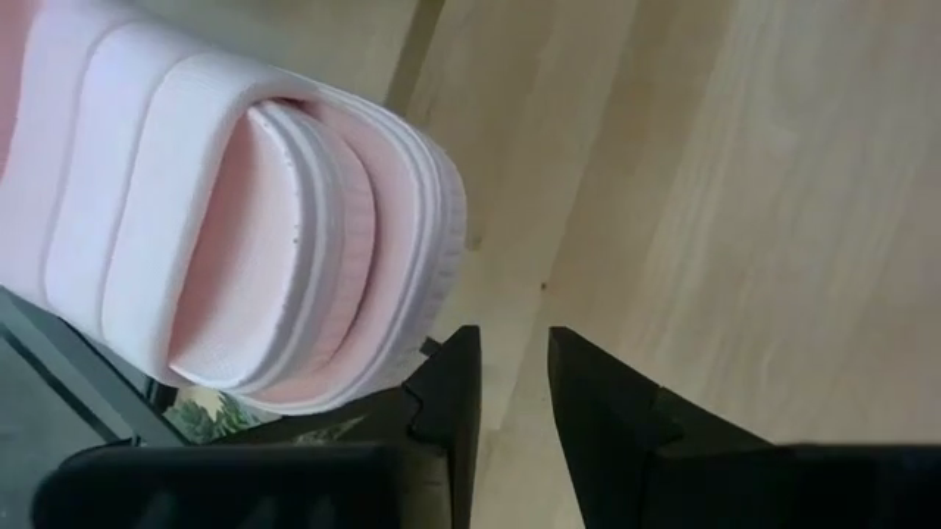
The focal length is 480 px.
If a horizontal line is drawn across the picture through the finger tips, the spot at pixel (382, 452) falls below it.
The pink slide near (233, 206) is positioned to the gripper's left.
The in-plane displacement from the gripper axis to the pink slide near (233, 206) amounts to 6.5 cm to the left and 3.2 cm up.
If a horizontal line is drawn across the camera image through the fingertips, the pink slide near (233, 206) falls above it.
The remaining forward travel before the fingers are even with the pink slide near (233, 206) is 0.9 cm.
